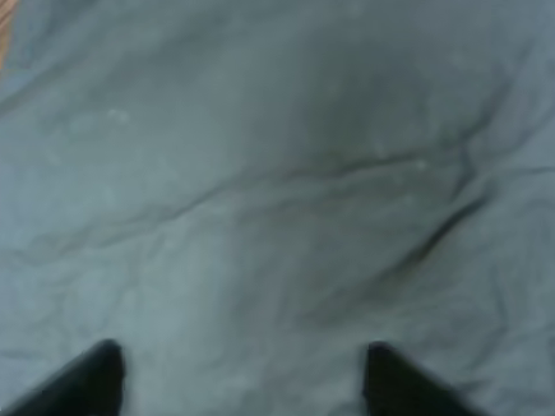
Find the depth of the grey fabric near (276, 172). Reply in plain English.
The camera is 17.8 centimeters from the grey fabric near (276, 172).
You're looking through the wrist camera. How would you move to aim straight at the grey fabric near (276, 172)? Reply in plain English.
Jog 1.4 centimeters right and 1.2 centimeters up.
